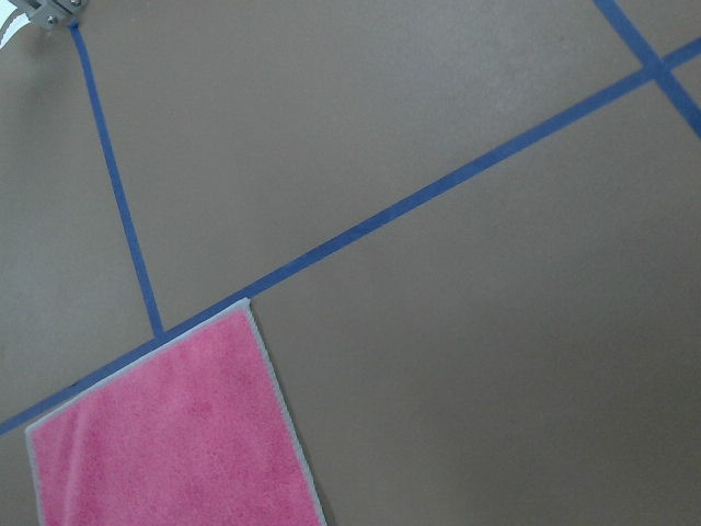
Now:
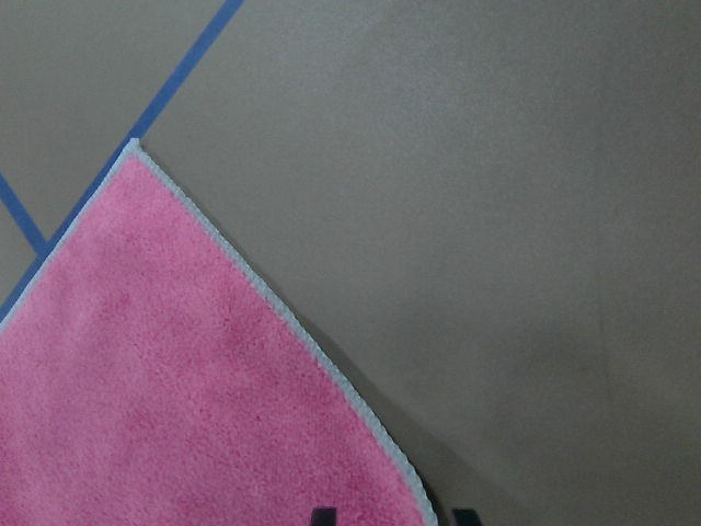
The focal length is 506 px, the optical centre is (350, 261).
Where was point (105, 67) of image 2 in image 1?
[242, 228]
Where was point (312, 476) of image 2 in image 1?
out of view
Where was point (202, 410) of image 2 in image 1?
[237, 509]
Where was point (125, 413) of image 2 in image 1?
[187, 483]
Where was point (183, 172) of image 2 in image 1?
[272, 341]
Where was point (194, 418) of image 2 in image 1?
[230, 511]
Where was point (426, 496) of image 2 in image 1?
out of view
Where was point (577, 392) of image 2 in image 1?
out of view
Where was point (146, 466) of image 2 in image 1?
[190, 523]
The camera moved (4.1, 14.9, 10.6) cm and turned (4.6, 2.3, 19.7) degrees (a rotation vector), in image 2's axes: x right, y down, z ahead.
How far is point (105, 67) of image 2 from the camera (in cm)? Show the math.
In image 1: (242, 228)
Lens distortion: small
Without the rotation = (242, 228) rotated by (-4.6, -2.3, -19.7) degrees = (223, 310)
Disparity in y = 310 − 67 = 243 px
Pixels from centre = 310 − 261 = 49 px
Depth = (focal length × move down − pixels from centre × move ahead) / disparity = (506 × 14.9 − 49 × 10.6) / 243 = (7539.4 − 519.4) / 243 = 7020 / 243 = 28.9 cm
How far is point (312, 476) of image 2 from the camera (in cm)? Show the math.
In image 1: out of view, so can't triangulate
Depth by eye ≈ 19.7 cm
